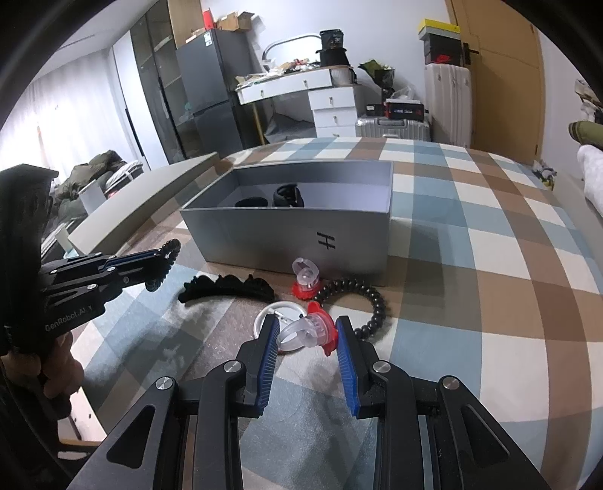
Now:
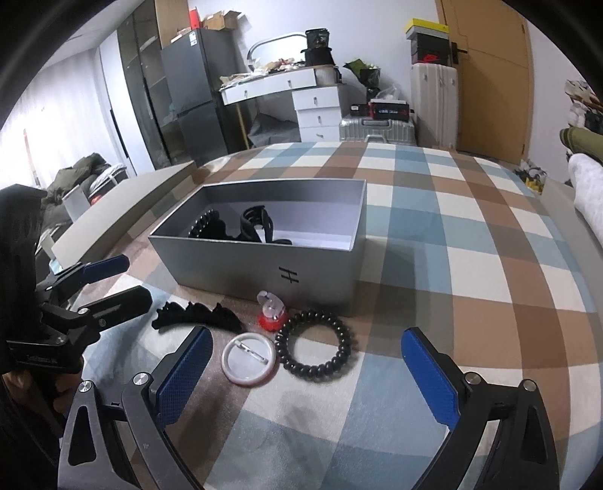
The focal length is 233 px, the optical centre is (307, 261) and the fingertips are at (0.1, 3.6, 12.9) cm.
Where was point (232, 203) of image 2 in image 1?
[261, 185]
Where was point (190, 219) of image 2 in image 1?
[221, 198]
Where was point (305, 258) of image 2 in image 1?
[345, 221]
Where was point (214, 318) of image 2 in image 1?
[245, 289]
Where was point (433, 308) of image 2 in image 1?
[460, 281]
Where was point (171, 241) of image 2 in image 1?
[206, 212]
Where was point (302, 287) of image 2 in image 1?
[336, 255]
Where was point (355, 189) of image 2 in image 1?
[384, 170]
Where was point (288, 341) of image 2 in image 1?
[323, 307]
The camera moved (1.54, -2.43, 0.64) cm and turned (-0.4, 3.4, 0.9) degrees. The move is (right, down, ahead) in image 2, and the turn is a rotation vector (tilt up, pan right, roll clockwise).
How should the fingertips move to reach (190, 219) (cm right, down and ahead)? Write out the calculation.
Same point in image 1: (221, 198)
Lens distortion: large, but it mostly cancels out here
With the camera's turn undone = (221, 198) rotated by (0.4, -3.4, -0.9) degrees = (204, 196)
Shift in y = 196 - 219 = -23 px
Pixels from centre = 196 - 261 = -65 px
Depth = (focal length · move down - pixels from centre · move ahead) / shift = (233 · (-2.43) - (-65) · 0.64) / (-23) = (-566.19 - (-41.6)) / (-23) = -524.59 / (-23) = 22.8 cm
Right of the camera ≈ -12.8 cm
Down from the camera ≈ -4.6 cm
Offset = (right, down, depth) - fingertips = (-12.8, -4.6, 22.8) - (0.1, 3.6, 12.9) = (-12.9, -8.2, 9.9) cm
Would the fingertips close on that exact spot? no
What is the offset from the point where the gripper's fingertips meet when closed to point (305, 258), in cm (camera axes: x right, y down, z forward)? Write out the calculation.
Same point in image 1: (345, 221)
Lens distortion: small
With the camera's turn undone = (345, 221) rotated by (0.4, -3.4, -0.9) degrees = (330, 219)
Shift in y = 219 - 258 = -39 px
Pixels from centre = 219 - 261 = -42 px
Depth = (focal length · move down - pixels from centre · move ahead) / shift = (233 · (-2.43) - (-42) · 0.64) / (-39) = (-566.19 - (-26.88)) / (-39) = -539.31 / (-39) = 13.8 cm
Right of the camera = (x - centre x) · depth / focal length = (305 - 307) · 13.8 / 233 = -0.1 cm
Down from the camera = (y - centre y) · depth / focal length = (258 - 261) · 13.8 / 233 = -0.2 cm
Offset = (right, down, depth) - fingertips = (-0.1, -0.2, 13.8) - (0.1, 3.6, 12.9) = (-0.2, -3.8, 0.9) cm
Would the fingertips close on that exact spot? no
